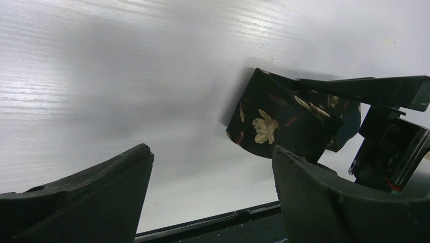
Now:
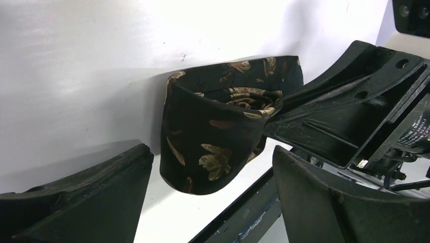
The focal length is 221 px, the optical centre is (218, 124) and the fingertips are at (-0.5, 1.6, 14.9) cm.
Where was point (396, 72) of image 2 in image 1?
out of view
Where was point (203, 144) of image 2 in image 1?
[259, 109]
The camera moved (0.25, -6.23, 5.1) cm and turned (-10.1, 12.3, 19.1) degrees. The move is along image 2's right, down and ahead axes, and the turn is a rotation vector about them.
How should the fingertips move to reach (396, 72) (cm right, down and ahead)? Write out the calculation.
Match in image 1: out of view, so can't triangulate
Depth by eye ≈ 16.3 cm
Right of the camera ≈ 13.4 cm
Down from the camera ≈ -3.9 cm
From the fingertips = (right, down, depth) - fingertips = (13.4, -3.9, 16.3) - (-0.5, 1.6, 14.9) = (13.9, -5.5, 1.4) cm
Is that point where the fingertips would close? no
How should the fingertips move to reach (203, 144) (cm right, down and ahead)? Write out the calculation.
Match in image 1: (259, 109)
Lens distortion: small
Corrected for the turn = (259, 109) rotated by (10.1, -12.3, -19.1) degrees = (199, 65)
Parallax in y = 65 - 144 = -79 px
Pixels from centre = 65 - 124 = -59 px
Depth = (focal length × move down - pixels from centre × move ahead) / parallax = (221 × (-6.23) - (-59) × 5.1) / (-79) = (-1376.83 - (-300.9)) / (-79) = -1075.93 / (-79) = 13.6 cm
Right of the camera = (x - centre x) × depth / focal length = (203 - 218) × 13.6 / 221 = -0.9 cm
Down from the camera = (y - centre y) × depth / focal length = (144 - 124) × 13.6 / 221 = 1.2 cm
From the fingertips = (right, down, depth) - fingertips = (-0.9, 1.2, 13.6) - (-0.5, 1.6, 14.9) = (-0.4, -0.4, -1.3) cm
Is that point where the fingertips would close? maybe
